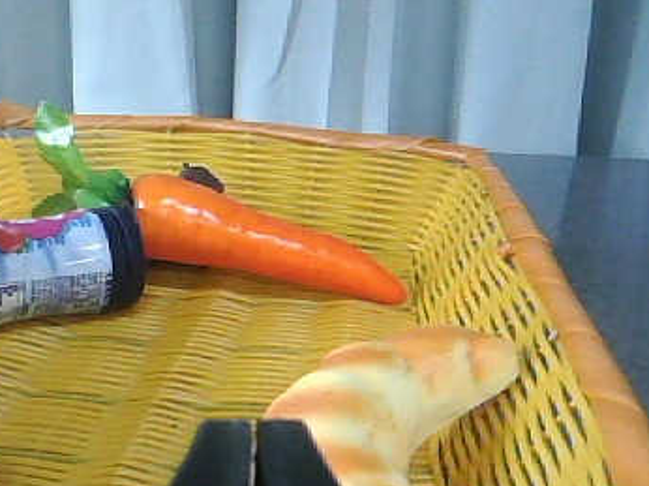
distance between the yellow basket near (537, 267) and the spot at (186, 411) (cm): 14.1
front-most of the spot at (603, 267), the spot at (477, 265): spot at (477, 265)
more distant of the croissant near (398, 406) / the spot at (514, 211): spot at (514, 211)
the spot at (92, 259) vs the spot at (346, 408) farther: spot at (92, 259)
